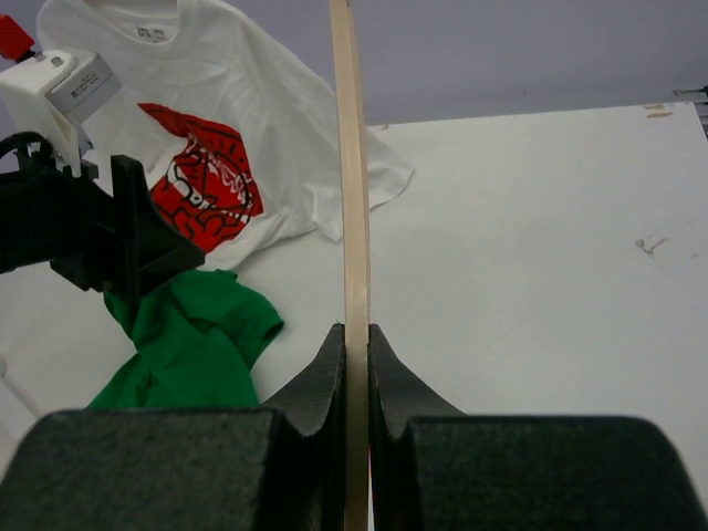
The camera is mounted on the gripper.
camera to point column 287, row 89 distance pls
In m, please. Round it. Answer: ~0.50 m
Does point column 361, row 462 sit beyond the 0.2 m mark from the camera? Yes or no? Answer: no
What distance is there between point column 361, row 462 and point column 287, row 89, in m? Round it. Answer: ~0.48 m
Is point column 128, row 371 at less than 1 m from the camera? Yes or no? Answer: yes
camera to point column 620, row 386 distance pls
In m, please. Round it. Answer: ~0.42 m
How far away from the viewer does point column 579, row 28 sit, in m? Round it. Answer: ~0.59 m
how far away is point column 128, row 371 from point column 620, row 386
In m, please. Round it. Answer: ~0.58 m
